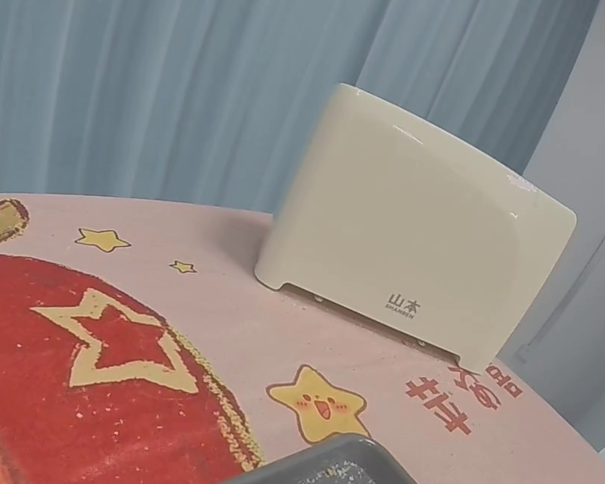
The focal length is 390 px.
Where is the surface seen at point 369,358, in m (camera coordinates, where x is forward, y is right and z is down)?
(0.269, 0.049, 0.080)

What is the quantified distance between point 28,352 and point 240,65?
3.040ft

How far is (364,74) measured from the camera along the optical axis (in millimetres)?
1199

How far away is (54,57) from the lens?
0.647m

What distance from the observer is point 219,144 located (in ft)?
3.320

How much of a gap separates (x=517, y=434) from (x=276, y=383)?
8.25 inches

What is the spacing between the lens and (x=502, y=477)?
20.6cm

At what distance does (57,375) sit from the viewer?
140 mm

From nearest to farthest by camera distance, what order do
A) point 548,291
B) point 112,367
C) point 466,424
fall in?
point 112,367 < point 466,424 < point 548,291

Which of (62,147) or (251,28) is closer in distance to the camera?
(62,147)

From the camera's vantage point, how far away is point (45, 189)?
74.0cm

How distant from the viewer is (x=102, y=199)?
1.165 feet

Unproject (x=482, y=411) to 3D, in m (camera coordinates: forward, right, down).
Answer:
(0.273, 0.144, 0.121)

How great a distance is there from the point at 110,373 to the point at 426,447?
178 millimetres

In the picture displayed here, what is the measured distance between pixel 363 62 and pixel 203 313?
3.706ft

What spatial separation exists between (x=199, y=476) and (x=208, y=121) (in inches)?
37.09

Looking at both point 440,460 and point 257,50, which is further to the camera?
point 257,50

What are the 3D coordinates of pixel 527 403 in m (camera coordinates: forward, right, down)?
(0.329, 0.220, 0.137)

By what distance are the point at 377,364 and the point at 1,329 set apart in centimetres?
23.5

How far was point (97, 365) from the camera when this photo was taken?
0.156 meters

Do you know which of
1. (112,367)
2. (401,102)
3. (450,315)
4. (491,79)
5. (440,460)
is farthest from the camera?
(491,79)

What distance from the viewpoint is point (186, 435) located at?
5.52 inches

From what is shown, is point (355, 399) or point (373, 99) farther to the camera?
point (373, 99)
